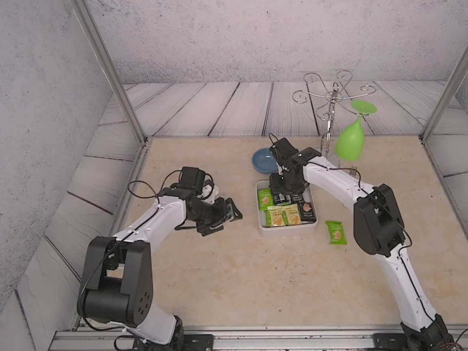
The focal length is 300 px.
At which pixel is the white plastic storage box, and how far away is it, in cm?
(309, 229), 95.5 cm
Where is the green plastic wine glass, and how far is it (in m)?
(350, 147), 0.905 m
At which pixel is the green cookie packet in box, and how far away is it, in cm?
(265, 197), 101.1 cm
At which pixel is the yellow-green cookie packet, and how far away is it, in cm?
(277, 218), 95.9 cm
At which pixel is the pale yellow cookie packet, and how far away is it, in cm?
(291, 213), 97.1 cm
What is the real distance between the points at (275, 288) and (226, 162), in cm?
50.9
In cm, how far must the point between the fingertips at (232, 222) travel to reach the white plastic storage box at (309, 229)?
24.8
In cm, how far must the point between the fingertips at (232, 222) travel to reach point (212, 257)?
12.7
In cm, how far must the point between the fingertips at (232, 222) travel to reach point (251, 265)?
14.0
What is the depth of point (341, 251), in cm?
92.4
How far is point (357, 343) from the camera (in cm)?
76.6
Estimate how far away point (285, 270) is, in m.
0.883
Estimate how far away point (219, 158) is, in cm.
118.1
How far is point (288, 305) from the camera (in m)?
0.823
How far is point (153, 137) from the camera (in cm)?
127.4
